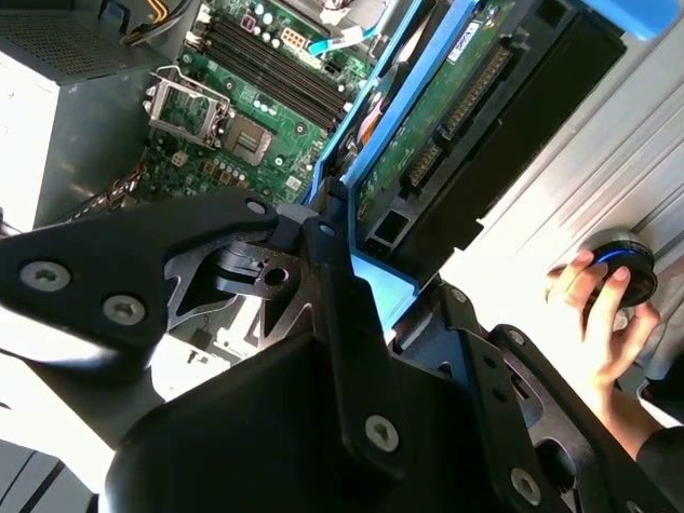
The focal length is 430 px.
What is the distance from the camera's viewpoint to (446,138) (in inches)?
4.49

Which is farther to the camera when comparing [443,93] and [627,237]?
[627,237]

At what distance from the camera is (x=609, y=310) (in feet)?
1.261

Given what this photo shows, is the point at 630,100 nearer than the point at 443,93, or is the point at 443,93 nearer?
the point at 443,93

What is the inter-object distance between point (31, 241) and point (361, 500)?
0.218 ft

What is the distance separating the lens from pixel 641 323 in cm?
41.9

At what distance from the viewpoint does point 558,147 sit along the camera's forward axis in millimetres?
396

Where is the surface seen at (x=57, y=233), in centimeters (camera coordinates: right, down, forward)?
(-5.0, -0.4, 7.4)

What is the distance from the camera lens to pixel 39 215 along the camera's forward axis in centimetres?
32.4

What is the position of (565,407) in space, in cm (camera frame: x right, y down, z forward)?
(5.3, 3.6, 10.0)

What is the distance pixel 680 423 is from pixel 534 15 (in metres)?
0.875

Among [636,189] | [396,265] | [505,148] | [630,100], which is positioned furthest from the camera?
[636,189]

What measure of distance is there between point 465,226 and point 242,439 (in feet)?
0.286

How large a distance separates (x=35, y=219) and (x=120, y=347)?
0.329m

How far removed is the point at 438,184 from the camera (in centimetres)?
11.9

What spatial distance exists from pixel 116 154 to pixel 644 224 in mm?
510

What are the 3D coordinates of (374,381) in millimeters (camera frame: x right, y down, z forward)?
(6, 22, 74)

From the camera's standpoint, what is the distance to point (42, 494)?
103.9 cm

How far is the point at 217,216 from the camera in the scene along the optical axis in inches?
3.91

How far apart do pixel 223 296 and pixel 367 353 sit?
47 millimetres

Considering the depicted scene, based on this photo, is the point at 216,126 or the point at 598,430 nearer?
the point at 598,430

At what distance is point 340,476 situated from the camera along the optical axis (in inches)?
2.44

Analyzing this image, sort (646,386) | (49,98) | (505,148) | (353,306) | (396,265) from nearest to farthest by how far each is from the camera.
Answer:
(353,306), (505,148), (396,265), (49,98), (646,386)
